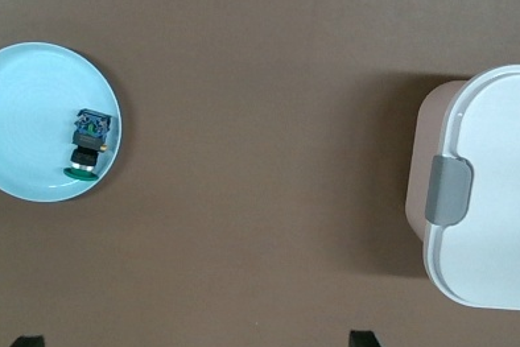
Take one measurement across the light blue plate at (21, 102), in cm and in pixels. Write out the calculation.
Physical size ≈ 18.4 cm
Edges: (39, 42), (39, 201)
Size in the image = 201 − 42 = 159 px
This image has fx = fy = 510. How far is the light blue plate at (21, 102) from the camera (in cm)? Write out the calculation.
Distance from the camera = focal length × physical size ÷ size in the image = 510 × 18.4 ÷ 159 = 59.0 cm
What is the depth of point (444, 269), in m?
0.489
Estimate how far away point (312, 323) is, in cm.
66.3
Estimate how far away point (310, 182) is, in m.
0.626
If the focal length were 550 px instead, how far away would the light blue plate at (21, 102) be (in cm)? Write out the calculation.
Distance from the camera = focal length × physical size ÷ size in the image = 550 × 18.4 ÷ 159 = 63.6 cm
